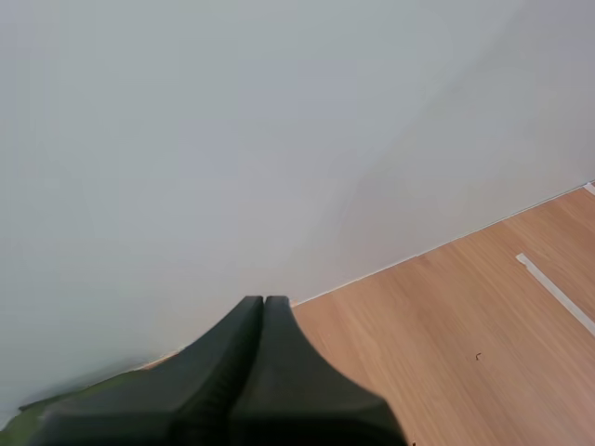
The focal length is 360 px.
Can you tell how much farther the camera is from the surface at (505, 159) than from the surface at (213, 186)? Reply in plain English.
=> The surface at (505, 159) is more remote from the camera than the surface at (213, 186) by 129 mm.
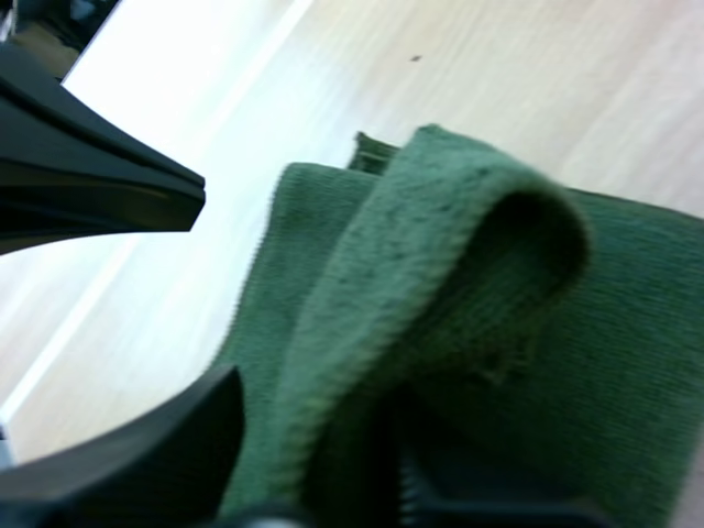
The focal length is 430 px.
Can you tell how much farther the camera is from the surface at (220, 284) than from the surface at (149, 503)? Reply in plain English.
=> The surface at (220, 284) is more remote from the camera than the surface at (149, 503) by 152 mm.
